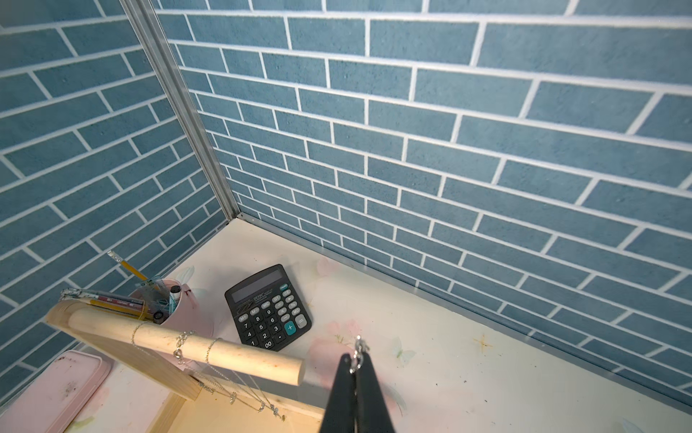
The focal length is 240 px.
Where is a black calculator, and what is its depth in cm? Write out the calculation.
Location: (265, 304)
Endpoints: (248, 277), (285, 346)
Size in pixels = sqrt((285 - 248)^2 + (346 - 277)^2) = 78 px
Real size ≈ 14.6 cm
Distance from the camera = focal length * real size / size in pixels = 240 * 14.6 / 78 = 44.9 cm
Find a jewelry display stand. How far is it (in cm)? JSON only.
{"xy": [193, 409], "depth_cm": 37.7}
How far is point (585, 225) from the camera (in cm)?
30.2
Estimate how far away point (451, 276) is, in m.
0.47
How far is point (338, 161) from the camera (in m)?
0.43
